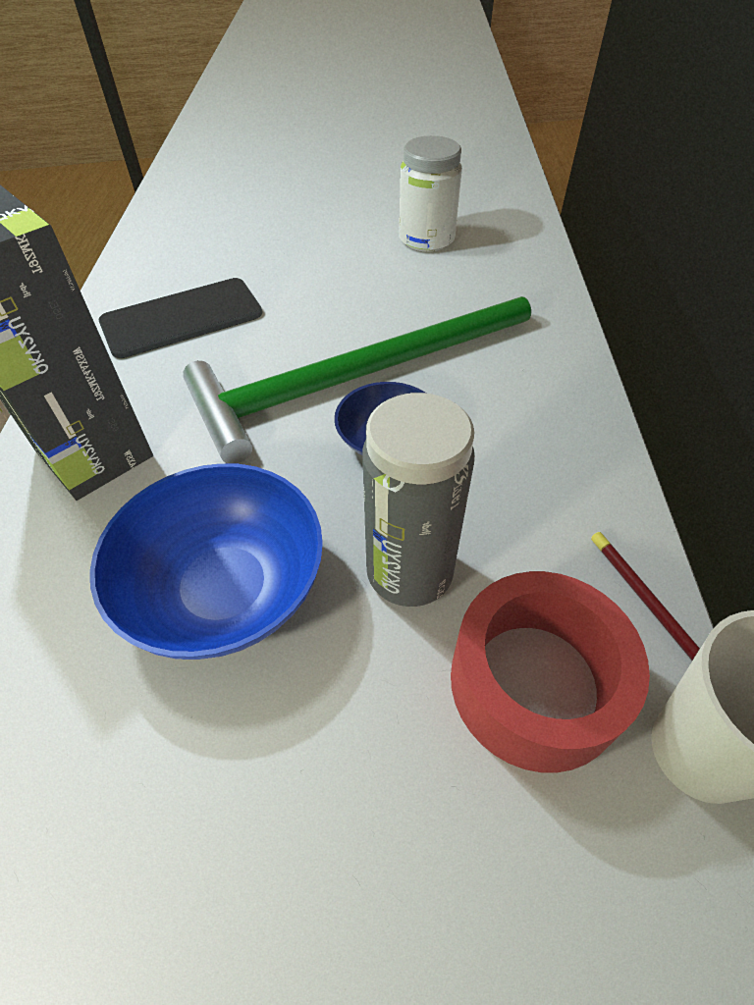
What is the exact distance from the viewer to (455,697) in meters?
0.362

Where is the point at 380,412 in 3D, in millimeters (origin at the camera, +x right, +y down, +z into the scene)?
(2, -48, 315)

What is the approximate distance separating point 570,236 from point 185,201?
1.310 m

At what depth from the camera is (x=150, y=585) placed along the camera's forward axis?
0.406 m

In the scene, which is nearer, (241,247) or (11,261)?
(11,261)

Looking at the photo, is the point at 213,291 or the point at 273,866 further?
the point at 213,291

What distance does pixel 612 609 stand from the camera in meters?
0.351

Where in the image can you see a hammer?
(331, 373)

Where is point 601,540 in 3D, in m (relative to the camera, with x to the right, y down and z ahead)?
(0.163, 0.027, 0.429)

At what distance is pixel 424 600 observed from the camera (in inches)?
15.53

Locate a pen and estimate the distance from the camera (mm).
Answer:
(646, 596), 401 mm

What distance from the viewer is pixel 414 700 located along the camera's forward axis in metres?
0.366

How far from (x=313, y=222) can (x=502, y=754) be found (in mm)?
651

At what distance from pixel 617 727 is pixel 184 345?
50.0 centimetres

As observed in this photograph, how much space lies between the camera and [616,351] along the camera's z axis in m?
1.384

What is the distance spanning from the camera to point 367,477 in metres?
0.321

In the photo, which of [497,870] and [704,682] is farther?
[497,870]

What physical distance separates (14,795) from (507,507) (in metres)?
0.367

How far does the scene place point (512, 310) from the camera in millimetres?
580
